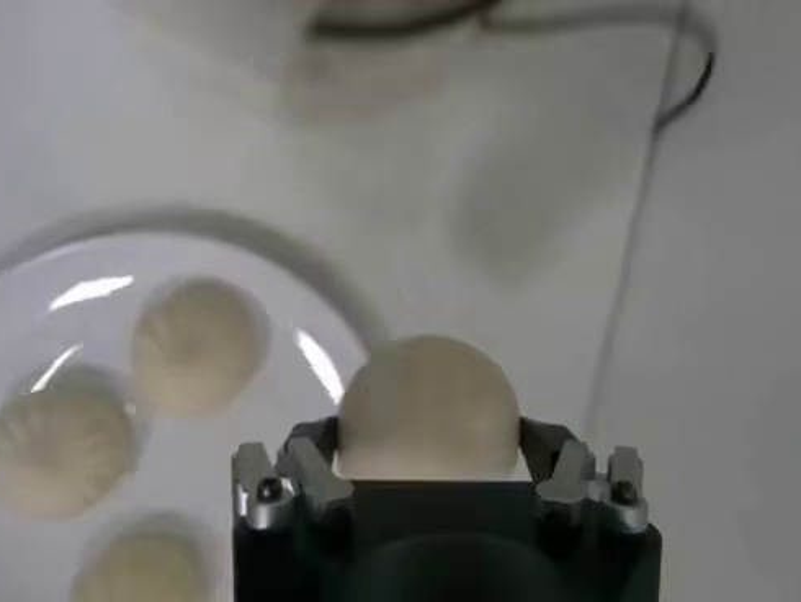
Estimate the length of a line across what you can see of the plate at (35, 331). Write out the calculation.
Physical size ≈ 21.9 cm
Edge pixels: (120, 234), (120, 532)
Size in the image = 532 − 234 = 298 px
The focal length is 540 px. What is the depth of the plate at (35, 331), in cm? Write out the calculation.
Depth = focal length × physical size / size in the image = 540 × 21.9 / 298 = 39.7 cm
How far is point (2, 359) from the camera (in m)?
0.369
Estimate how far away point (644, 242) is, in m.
0.452
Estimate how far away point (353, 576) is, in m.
0.123
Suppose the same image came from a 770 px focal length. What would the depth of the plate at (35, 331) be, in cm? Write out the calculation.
Depth = focal length × physical size / size in the image = 770 × 21.9 / 298 = 56.6 cm
